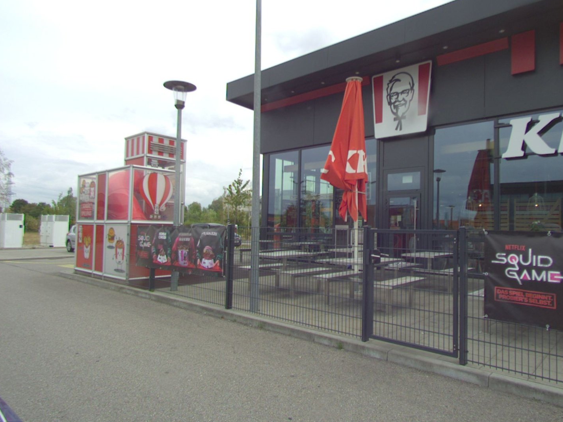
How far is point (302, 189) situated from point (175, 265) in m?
29.9

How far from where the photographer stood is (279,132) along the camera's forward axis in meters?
15.0

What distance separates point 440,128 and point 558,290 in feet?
16.2

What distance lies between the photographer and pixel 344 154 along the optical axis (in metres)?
7.70

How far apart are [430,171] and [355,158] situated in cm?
422

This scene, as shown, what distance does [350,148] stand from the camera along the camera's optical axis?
7.64 m

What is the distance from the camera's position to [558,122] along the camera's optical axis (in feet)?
28.8

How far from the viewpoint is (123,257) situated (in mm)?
8733

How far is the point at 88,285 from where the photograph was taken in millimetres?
9278

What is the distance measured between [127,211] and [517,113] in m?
9.33

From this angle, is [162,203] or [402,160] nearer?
[162,203]

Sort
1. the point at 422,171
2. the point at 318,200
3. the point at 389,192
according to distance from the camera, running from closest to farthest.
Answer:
the point at 422,171, the point at 389,192, the point at 318,200

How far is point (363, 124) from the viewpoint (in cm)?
782

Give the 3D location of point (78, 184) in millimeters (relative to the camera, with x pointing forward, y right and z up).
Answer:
(10791, -5355, 684)

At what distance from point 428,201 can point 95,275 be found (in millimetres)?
8809

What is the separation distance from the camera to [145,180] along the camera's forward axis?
10.9 meters

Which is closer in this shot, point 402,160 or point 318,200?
point 402,160

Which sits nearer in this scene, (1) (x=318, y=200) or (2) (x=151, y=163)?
(2) (x=151, y=163)

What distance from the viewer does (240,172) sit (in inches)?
1162

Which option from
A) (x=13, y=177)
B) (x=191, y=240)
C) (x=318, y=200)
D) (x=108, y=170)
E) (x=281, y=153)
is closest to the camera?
(x=191, y=240)

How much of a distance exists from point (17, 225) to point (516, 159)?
30.0 m

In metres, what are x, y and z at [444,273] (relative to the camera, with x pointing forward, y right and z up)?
(7.22, 3.07, -1.15)

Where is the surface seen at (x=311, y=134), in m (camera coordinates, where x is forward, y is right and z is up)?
(13.81, 1.09, 2.61)
